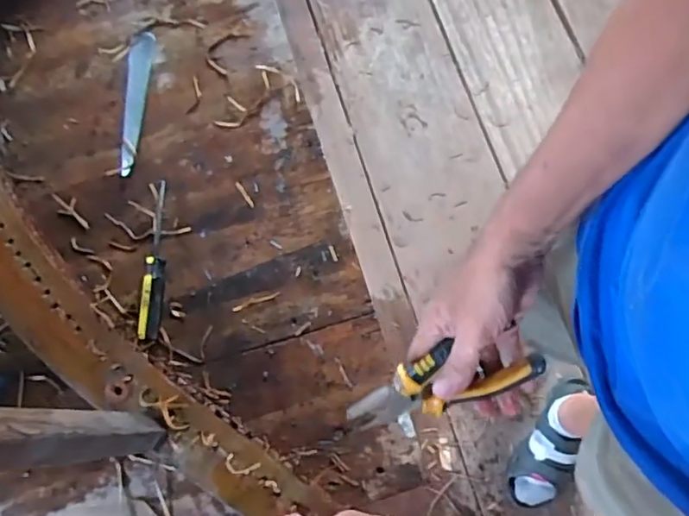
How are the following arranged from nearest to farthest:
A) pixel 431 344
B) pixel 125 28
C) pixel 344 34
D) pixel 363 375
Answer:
pixel 431 344 < pixel 363 375 < pixel 125 28 < pixel 344 34

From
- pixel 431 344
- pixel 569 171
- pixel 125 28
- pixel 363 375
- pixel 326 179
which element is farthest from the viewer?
pixel 125 28

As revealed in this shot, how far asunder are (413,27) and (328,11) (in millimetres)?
222

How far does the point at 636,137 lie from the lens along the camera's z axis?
1.293ft

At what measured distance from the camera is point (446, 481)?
1191 millimetres

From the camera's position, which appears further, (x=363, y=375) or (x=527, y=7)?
(x=527, y=7)

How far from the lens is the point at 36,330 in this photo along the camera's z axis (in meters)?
0.555

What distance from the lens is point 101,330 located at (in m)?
0.555

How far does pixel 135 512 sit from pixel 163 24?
539 millimetres

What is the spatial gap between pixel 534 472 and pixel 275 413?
784mm

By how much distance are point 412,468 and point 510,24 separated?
125.2cm

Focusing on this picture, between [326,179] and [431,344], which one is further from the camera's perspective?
[326,179]

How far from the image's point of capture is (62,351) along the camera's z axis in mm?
545

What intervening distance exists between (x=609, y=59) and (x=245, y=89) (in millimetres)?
400

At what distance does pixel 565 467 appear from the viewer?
1124 millimetres

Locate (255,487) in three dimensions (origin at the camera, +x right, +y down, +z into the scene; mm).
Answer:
(-77, 198, 502)

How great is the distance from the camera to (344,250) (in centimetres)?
60.1

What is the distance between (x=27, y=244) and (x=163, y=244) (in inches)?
5.15

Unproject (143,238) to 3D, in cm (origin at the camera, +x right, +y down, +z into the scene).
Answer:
(-21.3, -2.1, 61.6)

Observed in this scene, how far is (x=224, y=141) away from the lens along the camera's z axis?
64.2 centimetres

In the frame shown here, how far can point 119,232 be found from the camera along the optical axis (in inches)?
24.46

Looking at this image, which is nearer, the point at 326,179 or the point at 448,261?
the point at 326,179

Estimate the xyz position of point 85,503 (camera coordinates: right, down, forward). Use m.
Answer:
(-0.245, 0.232, 0.548)
